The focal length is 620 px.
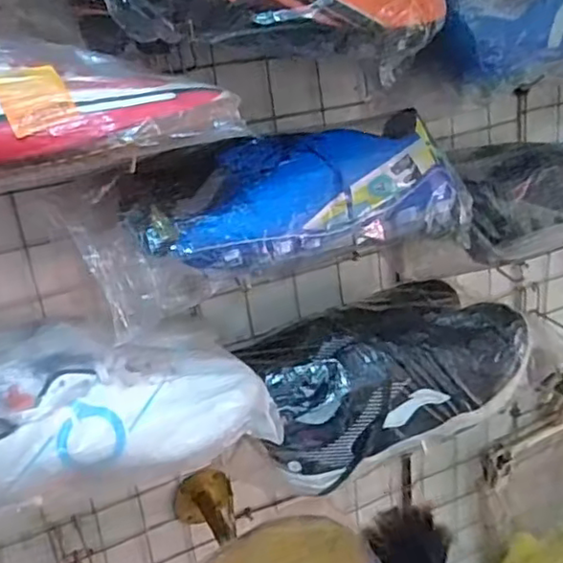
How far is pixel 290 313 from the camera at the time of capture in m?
0.701

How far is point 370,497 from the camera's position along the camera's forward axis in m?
0.862

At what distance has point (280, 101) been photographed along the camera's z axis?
0.622 meters

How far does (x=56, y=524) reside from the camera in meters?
0.682

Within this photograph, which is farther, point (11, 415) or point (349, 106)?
point (349, 106)

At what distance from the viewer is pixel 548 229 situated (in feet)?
1.934

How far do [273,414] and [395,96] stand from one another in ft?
1.107

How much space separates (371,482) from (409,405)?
0.345 m

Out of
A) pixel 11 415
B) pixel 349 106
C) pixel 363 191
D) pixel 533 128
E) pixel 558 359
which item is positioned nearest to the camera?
pixel 11 415

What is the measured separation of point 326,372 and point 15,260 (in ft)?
0.989

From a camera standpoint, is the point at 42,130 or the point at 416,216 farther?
the point at 416,216

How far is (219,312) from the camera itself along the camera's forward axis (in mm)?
678

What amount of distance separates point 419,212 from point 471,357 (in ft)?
0.476

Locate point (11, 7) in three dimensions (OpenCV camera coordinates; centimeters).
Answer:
(-22.0, -22.3, 48.3)

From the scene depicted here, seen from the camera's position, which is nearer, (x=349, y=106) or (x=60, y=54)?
(x=60, y=54)

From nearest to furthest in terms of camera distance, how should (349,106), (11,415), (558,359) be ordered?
(11,415)
(349,106)
(558,359)

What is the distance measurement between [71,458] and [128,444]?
1.60 inches

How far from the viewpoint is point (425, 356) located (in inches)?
22.25

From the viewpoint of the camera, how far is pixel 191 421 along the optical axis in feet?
1.594

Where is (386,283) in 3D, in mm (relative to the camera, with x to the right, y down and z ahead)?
(124, 2, 741)

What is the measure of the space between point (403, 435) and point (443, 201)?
20.9 cm

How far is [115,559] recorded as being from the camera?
732mm

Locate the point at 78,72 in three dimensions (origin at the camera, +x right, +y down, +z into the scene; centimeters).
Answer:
(-13.3, -13.7, 39.4)
